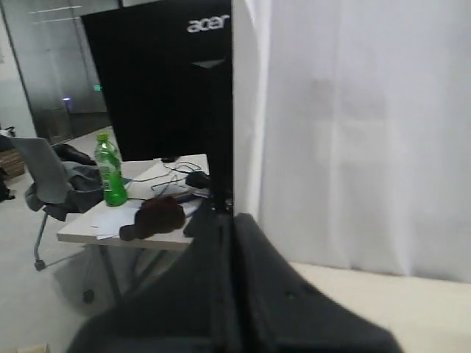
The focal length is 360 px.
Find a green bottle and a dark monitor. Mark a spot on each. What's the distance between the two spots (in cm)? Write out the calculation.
Green bottle: at (111, 173), depth ≈ 111.2 cm
Dark monitor: at (163, 81), depth ≈ 90.3 cm
Gap in the image plane ≈ 30.7 cm
Depth gap = 111.2 - 90.3 = 20.9 cm
Straight-line distance = sqrt(gap in the image plane^2 + depth gap^2) = sqrt(30.7^2 + 20.9^2) = 37.1 cm
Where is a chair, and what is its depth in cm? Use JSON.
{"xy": [44, 187], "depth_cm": 196.0}
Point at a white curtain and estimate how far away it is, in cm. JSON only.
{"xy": [353, 132], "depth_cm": 59.8}
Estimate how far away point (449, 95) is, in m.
0.55
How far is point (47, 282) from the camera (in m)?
2.13
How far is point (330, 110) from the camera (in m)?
0.60
